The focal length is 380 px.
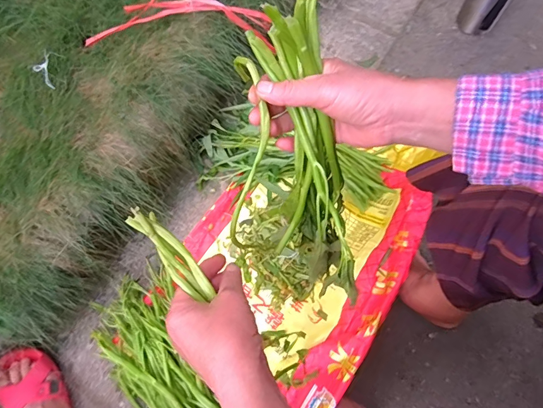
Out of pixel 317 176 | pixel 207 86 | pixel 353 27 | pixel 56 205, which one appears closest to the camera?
pixel 317 176

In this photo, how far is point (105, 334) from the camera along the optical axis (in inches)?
28.66

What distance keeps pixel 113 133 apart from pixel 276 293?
1.433 feet

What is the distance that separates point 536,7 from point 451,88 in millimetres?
833

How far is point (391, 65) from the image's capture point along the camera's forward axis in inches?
34.59

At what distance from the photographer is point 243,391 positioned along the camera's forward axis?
10.48 inches

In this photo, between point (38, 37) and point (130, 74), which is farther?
point (38, 37)

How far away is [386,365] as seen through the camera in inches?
28.17

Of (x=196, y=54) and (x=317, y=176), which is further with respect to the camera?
(x=196, y=54)

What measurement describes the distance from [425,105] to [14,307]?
666 millimetres

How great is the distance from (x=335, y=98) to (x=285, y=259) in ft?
1.543

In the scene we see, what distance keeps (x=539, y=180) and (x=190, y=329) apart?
0.958 ft

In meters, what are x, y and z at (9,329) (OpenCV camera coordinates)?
(-0.431, 0.206, 0.614)

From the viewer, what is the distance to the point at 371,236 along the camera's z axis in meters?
0.707

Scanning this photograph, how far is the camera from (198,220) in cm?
81.4

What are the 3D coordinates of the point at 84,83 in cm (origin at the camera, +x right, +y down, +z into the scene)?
(-40.2, -25.7, 79.3)

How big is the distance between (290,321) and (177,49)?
56.6 centimetres

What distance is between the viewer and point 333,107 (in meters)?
0.321

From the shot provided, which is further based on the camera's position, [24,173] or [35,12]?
[35,12]

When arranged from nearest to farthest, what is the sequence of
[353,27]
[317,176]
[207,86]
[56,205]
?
1. [317,176]
2. [56,205]
3. [207,86]
4. [353,27]

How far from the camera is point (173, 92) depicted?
0.719m

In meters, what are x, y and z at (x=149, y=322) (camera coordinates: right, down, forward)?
(-0.227, 0.220, 0.708)

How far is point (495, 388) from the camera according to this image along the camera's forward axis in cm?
70.1
